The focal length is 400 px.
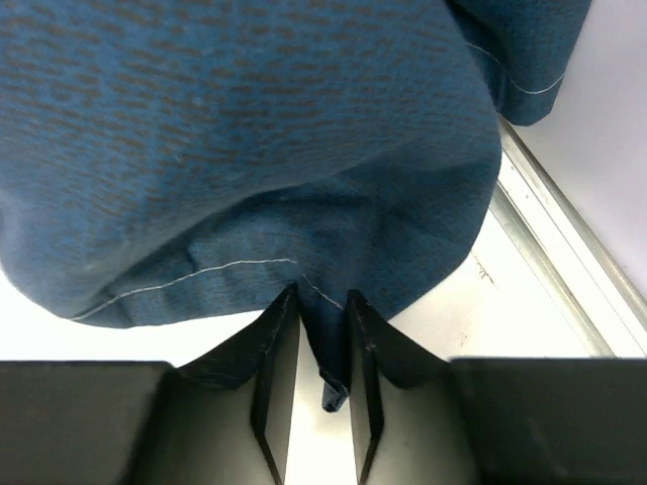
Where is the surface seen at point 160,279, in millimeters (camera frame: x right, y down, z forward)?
(-58, 14, 145)

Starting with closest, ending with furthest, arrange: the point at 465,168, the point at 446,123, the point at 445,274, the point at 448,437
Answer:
the point at 448,437 → the point at 446,123 → the point at 465,168 → the point at 445,274

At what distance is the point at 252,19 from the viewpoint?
2.40 inches

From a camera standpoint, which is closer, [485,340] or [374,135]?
[374,135]

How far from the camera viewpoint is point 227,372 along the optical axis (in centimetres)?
7.3

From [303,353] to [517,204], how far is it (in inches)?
4.06

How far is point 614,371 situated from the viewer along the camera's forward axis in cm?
3.3

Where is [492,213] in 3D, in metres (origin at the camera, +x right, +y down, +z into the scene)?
(0.068, -0.011, 0.157)

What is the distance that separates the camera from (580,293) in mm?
155

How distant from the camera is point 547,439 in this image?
2.9cm

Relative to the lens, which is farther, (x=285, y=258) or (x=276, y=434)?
(x=285, y=258)

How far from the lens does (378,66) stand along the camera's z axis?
0.076 metres

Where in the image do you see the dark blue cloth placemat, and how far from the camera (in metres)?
(254, 152), 0.081 metres

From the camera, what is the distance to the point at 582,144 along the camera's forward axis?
0.148 meters

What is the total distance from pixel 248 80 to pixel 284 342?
0.056 meters

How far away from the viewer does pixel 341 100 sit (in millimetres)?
78

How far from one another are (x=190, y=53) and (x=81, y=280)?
7.9 centimetres

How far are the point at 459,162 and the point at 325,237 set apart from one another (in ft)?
0.160
